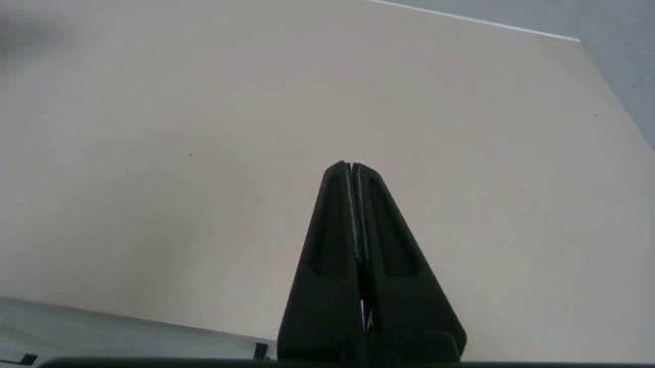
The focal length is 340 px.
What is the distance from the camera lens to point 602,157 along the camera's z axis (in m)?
0.431

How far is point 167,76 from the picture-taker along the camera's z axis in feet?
1.366

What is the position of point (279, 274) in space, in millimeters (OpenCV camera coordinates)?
(-39, 78, 287)

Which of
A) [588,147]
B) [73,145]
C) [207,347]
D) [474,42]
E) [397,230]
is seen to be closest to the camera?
[397,230]

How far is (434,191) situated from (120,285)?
306mm

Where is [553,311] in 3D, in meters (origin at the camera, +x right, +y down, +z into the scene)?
(0.205, 0.116, 0.300)

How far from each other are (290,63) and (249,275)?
0.307 m

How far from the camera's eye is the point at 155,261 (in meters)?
0.278

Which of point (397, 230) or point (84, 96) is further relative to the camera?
point (84, 96)

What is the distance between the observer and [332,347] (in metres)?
0.060

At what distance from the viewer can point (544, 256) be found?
0.333 metres

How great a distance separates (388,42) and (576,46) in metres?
0.358

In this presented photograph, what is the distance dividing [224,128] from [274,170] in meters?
0.081

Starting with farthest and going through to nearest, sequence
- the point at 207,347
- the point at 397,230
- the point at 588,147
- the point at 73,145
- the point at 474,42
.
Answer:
the point at 474,42, the point at 588,147, the point at 73,145, the point at 207,347, the point at 397,230

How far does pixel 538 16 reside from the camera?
0.600 m

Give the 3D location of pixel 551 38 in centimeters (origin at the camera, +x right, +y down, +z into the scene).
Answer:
(41.7, -26.9, 61.5)

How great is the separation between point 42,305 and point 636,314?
19.66 inches

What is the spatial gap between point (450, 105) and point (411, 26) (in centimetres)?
20.8

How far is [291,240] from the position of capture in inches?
12.10

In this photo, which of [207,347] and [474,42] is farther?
[474,42]

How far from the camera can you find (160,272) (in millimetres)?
274

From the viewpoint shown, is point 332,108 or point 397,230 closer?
point 397,230

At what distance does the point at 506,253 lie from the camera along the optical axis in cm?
33.0
